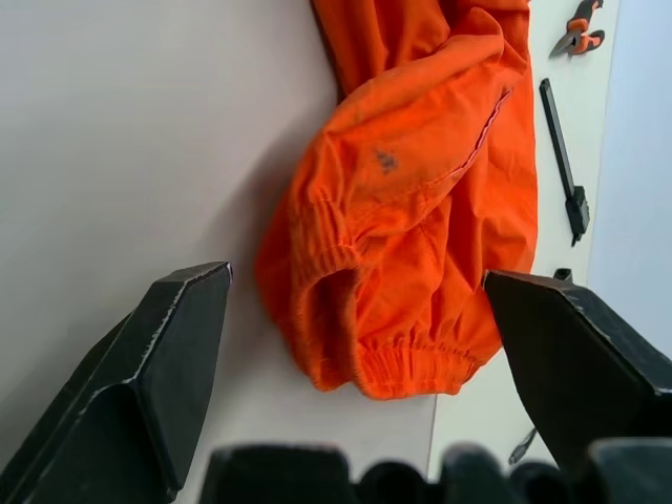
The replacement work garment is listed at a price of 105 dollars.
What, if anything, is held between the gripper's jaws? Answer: The gripper's jaws are open and are not holding anything.
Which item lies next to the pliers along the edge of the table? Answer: A long, thin black tool lies next to the pliers.
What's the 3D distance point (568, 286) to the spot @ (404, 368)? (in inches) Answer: 5.4
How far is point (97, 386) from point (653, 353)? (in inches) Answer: 3.2
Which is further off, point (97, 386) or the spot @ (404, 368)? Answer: spot @ (404, 368)
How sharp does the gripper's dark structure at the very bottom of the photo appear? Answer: Blurred and out of focus
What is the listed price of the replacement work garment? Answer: 105 dollars
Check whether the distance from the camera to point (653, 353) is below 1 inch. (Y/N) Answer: N.
